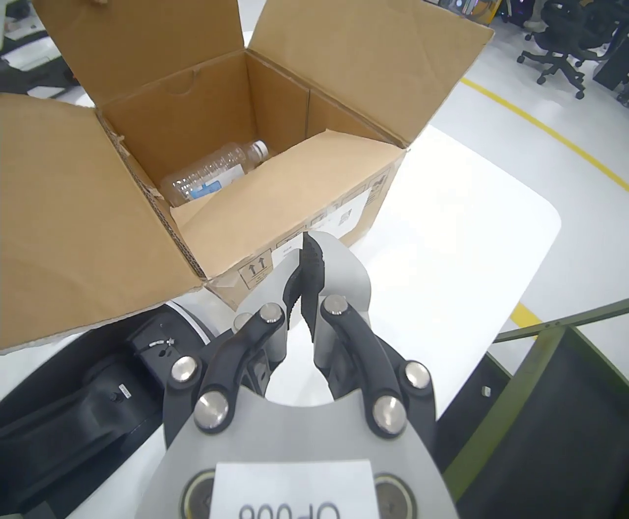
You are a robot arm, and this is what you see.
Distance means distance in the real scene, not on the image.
### Give me the direct distance from pixel (504, 124) to pixel (289, 473). Round it. Reply in plain English.
Pixel (289, 473) lies at a distance from pixel (504, 124) of about 225 cm.

### How far from the camera would you say pixel (457, 256) is? Round it. Reply in plain English.
Relative to the camera, pixel (457, 256) sits at a depth of 36 cm.

### Tell me the distance from the viewpoint to pixel (289, 473). Round it. Reply in plain English.
Pixel (289, 473) is at a depth of 5 cm.

### In this image, is pixel (493, 387) over 36 cm away from the camera? Return a boolean.
true

### Work out which of pixel (249, 287) and pixel (504, 124) is closer to the camera. Reply in plain English.
Of the two, pixel (249, 287) and pixel (504, 124), the one nearest the camera is pixel (249, 287).

### Quick one: depth of pixel (407, 266)? Round it. Reply in plain English.
From the lens, pixel (407, 266) is about 36 cm away.

### Can you measure pixel (274, 100) to pixel (493, 387)? Round it. Reply in plain English.
Measured point to point, pixel (274, 100) and pixel (493, 387) are 99 cm apart.

### what is distance of pixel (274, 100) to the camera
Round it. Reply in plain English.
The range from the camera to pixel (274, 100) is 35 cm.

